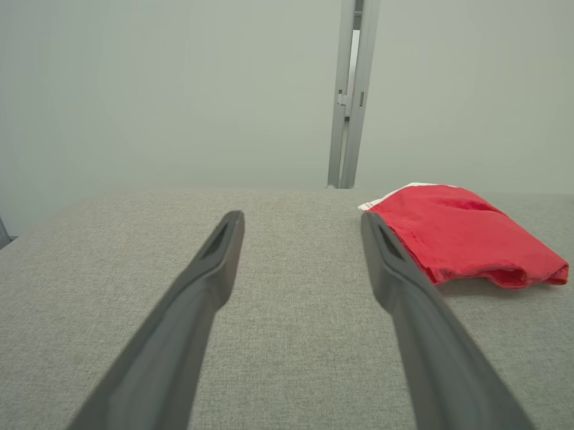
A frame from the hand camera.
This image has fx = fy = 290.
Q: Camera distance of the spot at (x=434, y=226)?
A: 11.6 in
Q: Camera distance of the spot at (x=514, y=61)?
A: 27.0 in
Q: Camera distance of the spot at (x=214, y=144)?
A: 30.8 in
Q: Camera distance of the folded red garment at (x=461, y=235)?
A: 11.4 in
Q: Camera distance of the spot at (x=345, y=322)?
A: 10.0 in
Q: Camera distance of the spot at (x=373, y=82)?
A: 27.8 in
